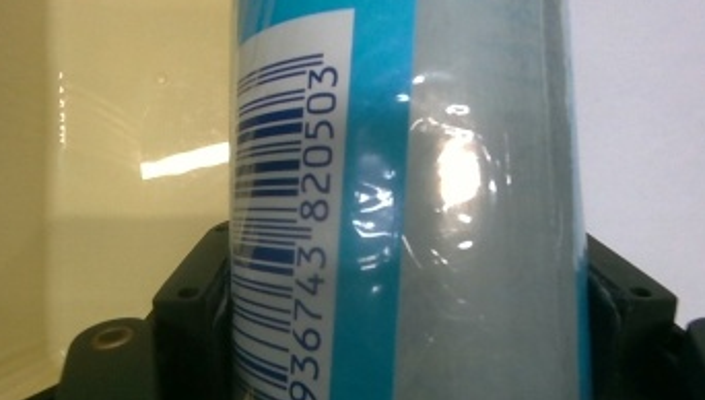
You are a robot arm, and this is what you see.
Give the depth of the spot at (691, 361) relative to the camera. [centimeters] -> Estimated at 6.1cm.
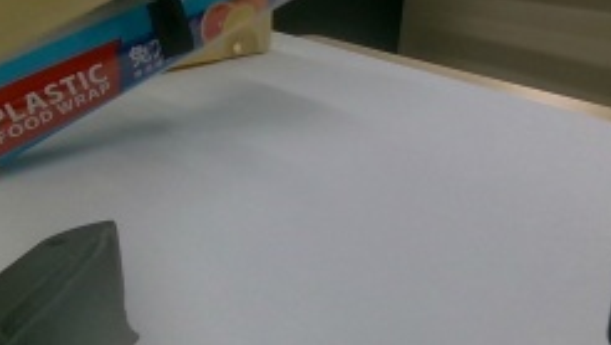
Give the depth of the spot at (31, 281) relative to the camera. [centimeters] -> Estimated at 7.0cm.
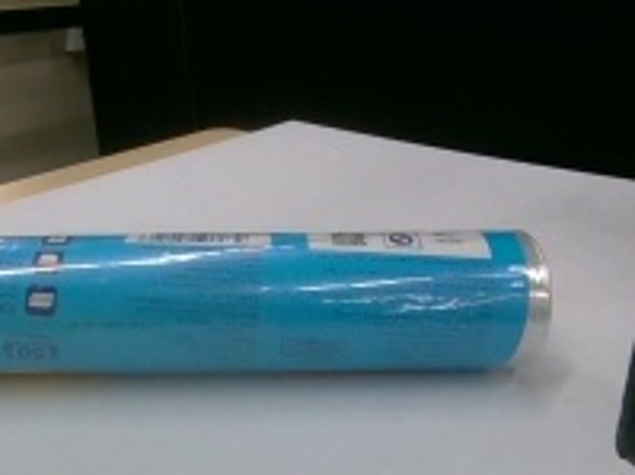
Give the depth of the spot at (419, 307) relative to the camera. [centimeters] -> Estimated at 28.4cm.
